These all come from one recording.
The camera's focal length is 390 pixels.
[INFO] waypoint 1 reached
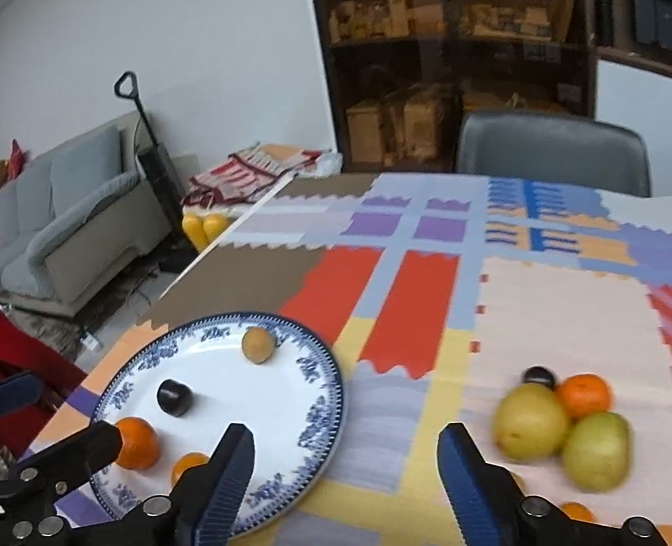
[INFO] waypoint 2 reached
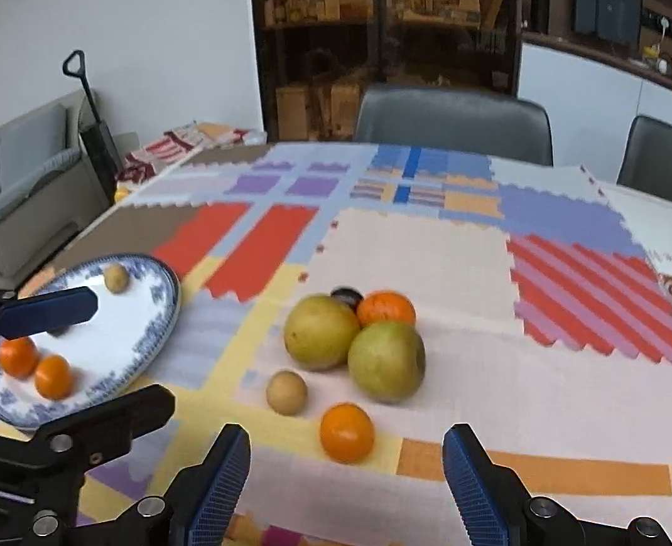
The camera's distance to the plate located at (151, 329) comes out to 11.3 inches.
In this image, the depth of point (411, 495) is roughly 7.1 inches.
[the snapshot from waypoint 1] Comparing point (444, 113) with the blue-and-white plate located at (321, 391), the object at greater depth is point (444, 113).
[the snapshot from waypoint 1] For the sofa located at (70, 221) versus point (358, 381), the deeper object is the sofa located at (70, 221).
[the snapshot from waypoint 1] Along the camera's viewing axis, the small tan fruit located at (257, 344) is 11.9 inches out.
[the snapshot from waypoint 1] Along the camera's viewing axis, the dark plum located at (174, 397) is 10.5 inches out.
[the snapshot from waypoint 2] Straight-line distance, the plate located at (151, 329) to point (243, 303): 3.2 inches.
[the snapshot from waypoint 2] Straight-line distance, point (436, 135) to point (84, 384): 25.8 inches.
